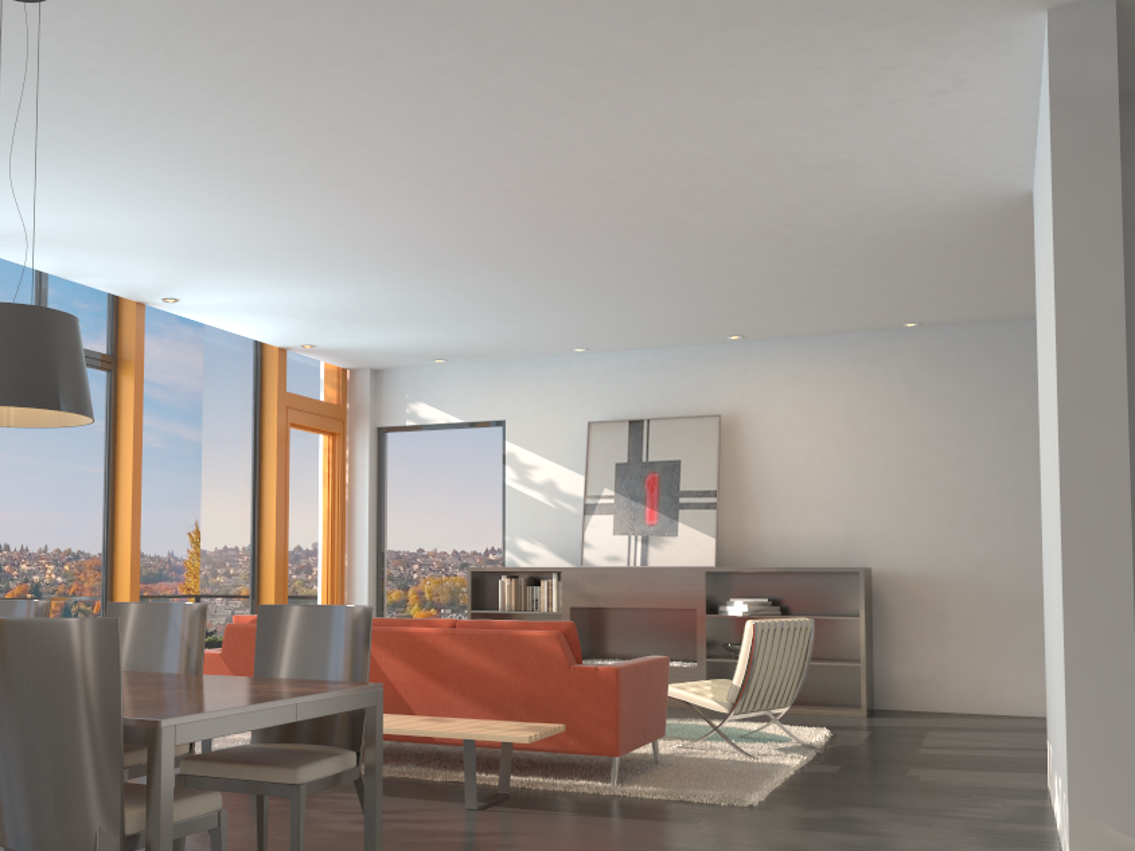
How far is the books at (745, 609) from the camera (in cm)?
985.0
